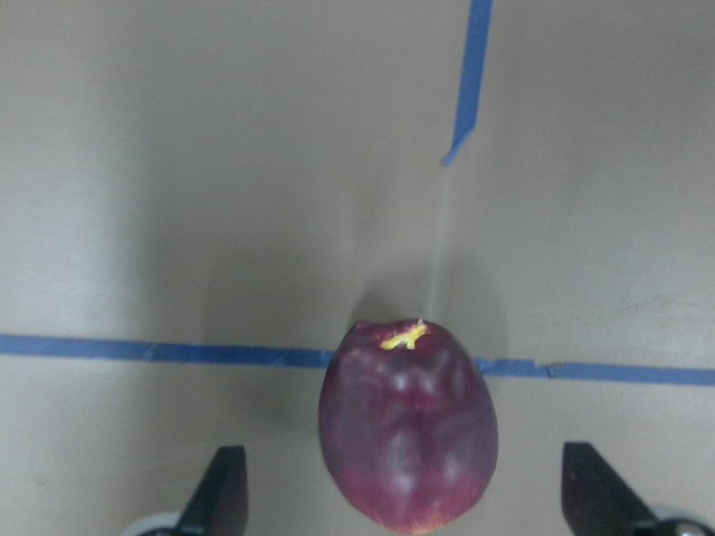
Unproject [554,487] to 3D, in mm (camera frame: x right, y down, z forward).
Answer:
(107, 120, 286)

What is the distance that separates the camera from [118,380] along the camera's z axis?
0.804 feet

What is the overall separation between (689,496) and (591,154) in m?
0.21

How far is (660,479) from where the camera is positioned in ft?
0.96

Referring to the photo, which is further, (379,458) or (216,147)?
(216,147)

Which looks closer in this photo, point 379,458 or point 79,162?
point 379,458

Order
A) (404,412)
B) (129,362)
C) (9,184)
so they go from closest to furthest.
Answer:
1. (404,412)
2. (9,184)
3. (129,362)

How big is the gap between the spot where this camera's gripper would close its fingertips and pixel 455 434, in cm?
4.8

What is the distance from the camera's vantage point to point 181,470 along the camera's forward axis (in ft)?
0.85

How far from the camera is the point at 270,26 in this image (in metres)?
0.22

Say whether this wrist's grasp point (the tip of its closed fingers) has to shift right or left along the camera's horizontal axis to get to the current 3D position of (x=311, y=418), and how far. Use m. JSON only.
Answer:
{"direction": "left", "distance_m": 0.037}

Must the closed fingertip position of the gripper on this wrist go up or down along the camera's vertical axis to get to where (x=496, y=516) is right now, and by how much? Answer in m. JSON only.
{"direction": "down", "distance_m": 0.079}

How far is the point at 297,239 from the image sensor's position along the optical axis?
0.786 ft

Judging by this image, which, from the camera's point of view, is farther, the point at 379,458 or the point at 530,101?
the point at 530,101

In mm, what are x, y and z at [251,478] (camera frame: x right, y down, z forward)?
(-55, 107, 265)

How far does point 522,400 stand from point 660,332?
0.08 m

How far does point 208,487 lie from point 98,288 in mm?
145

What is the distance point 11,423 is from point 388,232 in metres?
0.20

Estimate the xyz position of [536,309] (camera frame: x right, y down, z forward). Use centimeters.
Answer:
(8.9, 2.0, 26.1)

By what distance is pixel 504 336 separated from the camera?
0.860 feet

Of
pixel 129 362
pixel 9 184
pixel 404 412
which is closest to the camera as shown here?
pixel 404 412

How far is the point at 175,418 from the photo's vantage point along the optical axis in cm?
25.3

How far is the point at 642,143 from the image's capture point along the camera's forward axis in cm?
24.7

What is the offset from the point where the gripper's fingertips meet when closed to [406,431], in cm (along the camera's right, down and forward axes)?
(0.5, 0.4, 3.8)

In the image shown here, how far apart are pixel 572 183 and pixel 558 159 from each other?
0.047 ft

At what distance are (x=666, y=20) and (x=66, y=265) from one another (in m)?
0.29

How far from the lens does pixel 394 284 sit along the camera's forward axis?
0.25m
